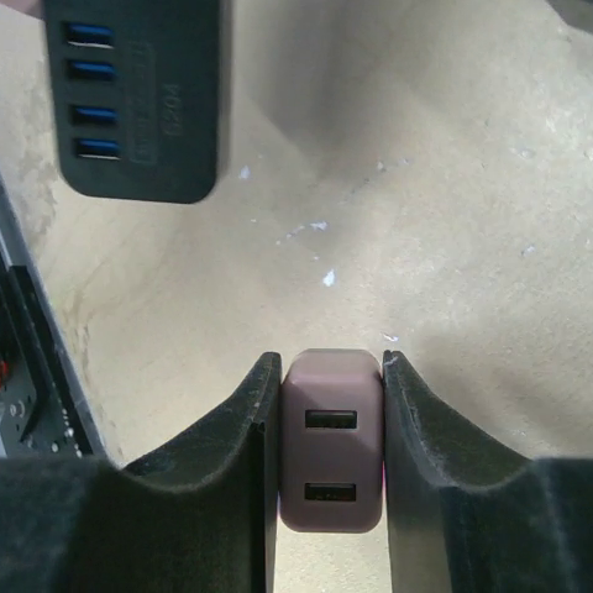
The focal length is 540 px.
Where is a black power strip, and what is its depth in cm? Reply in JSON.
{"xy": [138, 50], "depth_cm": 15.2}
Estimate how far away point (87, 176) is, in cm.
16.5
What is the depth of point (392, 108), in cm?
19.0
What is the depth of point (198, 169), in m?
0.170
